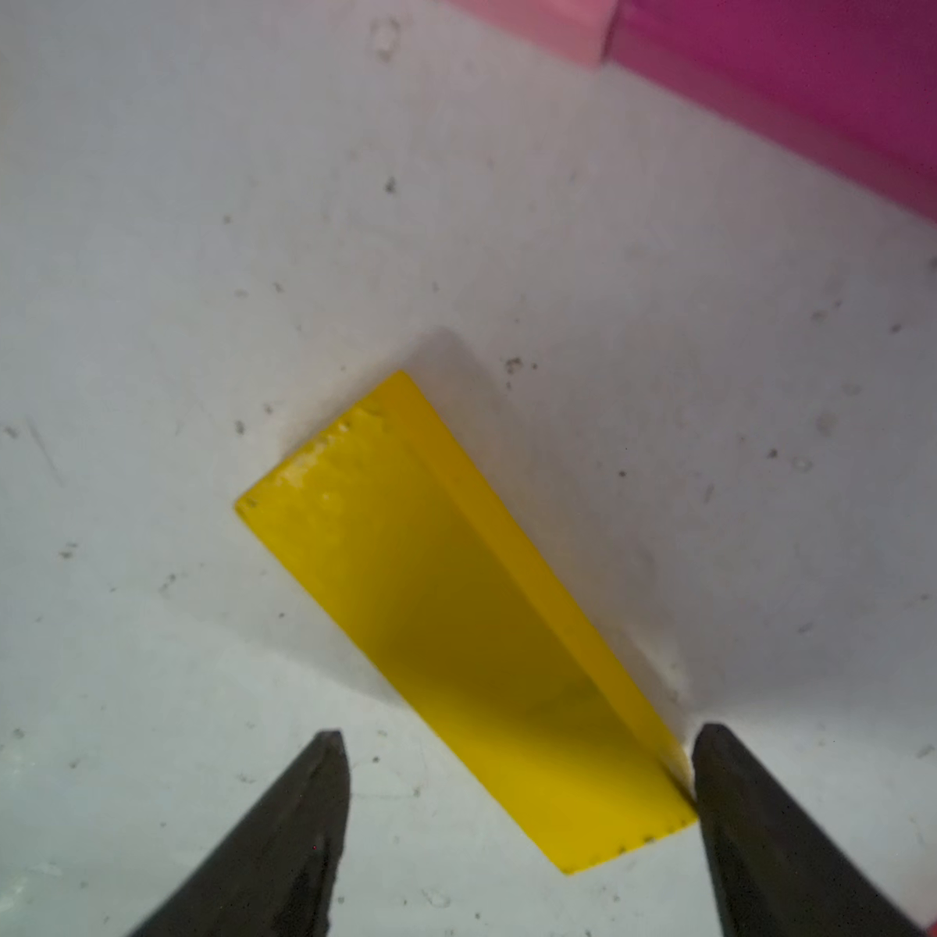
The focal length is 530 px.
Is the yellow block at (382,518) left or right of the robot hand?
left

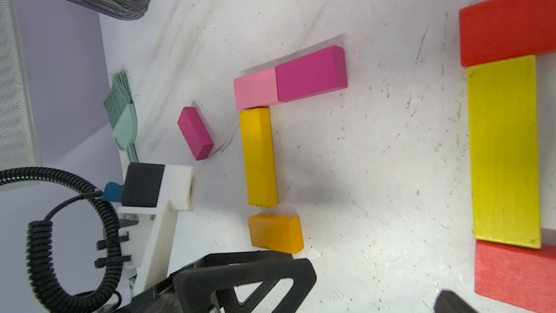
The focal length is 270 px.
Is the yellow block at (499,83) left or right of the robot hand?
right

